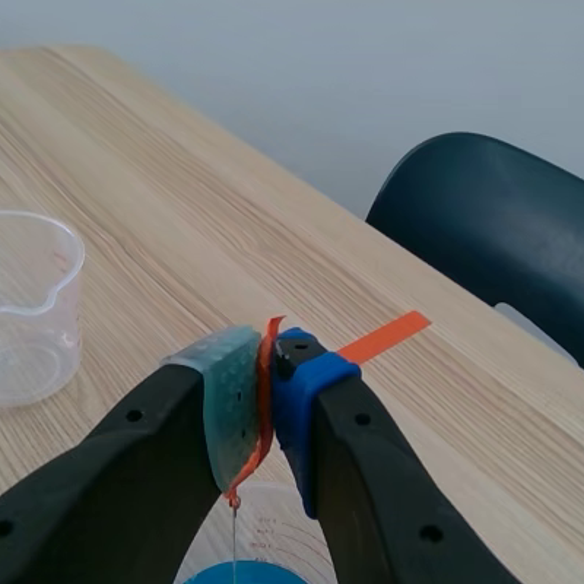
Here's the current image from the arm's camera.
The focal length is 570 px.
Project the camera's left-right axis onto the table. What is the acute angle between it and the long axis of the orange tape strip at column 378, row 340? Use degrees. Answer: Roughly 40 degrees
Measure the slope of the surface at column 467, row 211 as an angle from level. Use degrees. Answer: Roughly 61 degrees
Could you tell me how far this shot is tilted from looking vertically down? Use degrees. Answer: Roughly 52 degrees
